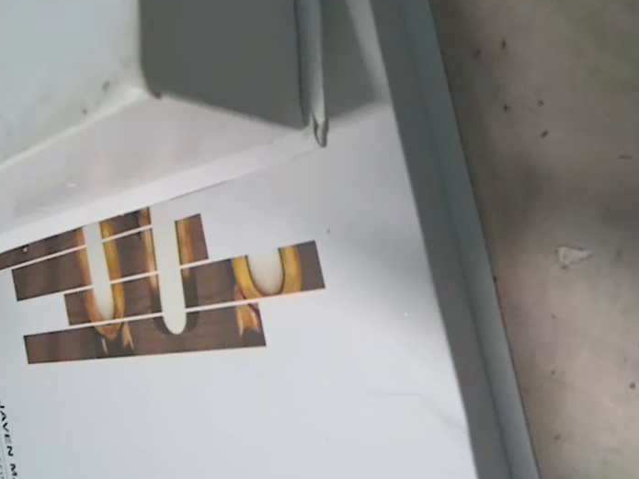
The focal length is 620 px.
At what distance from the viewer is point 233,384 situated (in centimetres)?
17.2

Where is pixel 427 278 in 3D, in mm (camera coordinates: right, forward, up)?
(23, 132, -7)

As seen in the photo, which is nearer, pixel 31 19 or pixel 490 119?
pixel 31 19

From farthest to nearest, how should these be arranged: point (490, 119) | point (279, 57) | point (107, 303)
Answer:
point (107, 303)
point (490, 119)
point (279, 57)

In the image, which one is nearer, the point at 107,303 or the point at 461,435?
the point at 461,435

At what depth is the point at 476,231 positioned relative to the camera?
148 mm

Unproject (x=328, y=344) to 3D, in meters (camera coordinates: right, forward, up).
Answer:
(0.002, 0.150, -0.023)

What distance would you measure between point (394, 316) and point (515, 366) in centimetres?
3.5

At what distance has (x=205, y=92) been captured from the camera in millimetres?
107

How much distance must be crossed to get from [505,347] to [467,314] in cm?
1.3

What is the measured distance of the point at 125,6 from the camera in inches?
3.93

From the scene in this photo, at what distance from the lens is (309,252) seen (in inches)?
5.87

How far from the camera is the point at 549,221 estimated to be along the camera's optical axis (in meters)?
0.139

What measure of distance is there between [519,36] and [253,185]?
2.78 inches

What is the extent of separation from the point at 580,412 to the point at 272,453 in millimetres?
77

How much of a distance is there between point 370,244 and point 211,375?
0.067 meters

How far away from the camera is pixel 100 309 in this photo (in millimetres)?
208

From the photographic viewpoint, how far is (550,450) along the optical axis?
149 millimetres

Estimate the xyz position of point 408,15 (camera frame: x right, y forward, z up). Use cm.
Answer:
(2.1, 14.3, 4.9)

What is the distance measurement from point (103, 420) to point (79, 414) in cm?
1.6

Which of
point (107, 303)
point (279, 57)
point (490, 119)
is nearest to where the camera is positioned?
point (279, 57)

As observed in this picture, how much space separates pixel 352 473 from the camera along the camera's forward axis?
151 mm
